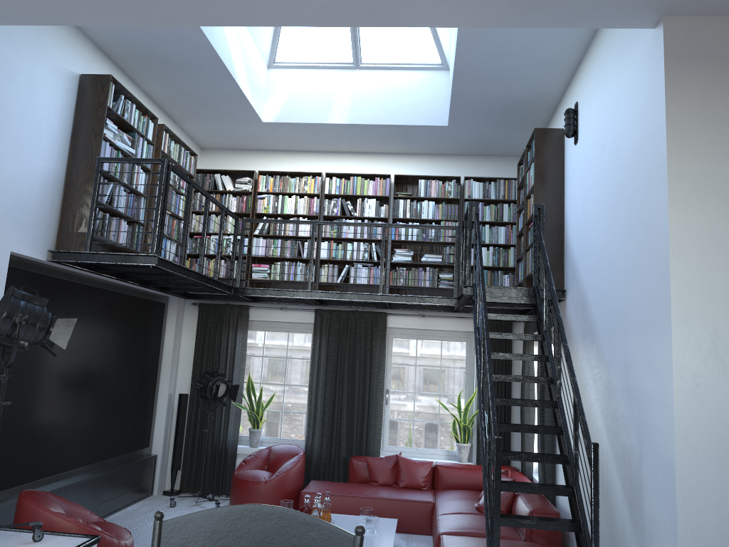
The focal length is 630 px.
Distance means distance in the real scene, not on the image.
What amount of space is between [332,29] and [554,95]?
2645mm

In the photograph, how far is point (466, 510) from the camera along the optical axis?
6.11 meters

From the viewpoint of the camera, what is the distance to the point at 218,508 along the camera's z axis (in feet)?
3.91

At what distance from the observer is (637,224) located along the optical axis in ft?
13.1

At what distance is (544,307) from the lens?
5407mm

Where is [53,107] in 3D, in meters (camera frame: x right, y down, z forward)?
(-2.62, -1.18, 5.30)

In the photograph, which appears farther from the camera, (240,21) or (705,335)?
(240,21)

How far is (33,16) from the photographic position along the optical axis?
4097 mm

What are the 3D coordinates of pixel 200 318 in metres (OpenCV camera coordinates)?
(-2.14, 0.92, 8.25)

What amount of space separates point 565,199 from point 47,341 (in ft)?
15.2

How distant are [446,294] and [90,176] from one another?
4472 millimetres

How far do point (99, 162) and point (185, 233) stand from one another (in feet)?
3.21

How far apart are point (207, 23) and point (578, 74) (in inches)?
135

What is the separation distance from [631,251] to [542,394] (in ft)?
8.49

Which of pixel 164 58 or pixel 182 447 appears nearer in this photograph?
pixel 164 58

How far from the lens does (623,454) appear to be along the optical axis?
4075 millimetres

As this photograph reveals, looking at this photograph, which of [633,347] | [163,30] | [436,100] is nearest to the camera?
[633,347]

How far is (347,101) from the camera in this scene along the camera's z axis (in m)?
7.58

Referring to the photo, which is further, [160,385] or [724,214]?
[160,385]

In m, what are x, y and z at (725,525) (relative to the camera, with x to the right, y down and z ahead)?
(1.81, 1.39, 3.17)

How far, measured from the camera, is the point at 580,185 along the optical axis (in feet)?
18.1

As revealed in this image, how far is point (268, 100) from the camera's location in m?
7.68

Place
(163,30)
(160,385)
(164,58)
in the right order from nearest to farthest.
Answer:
(163,30), (164,58), (160,385)
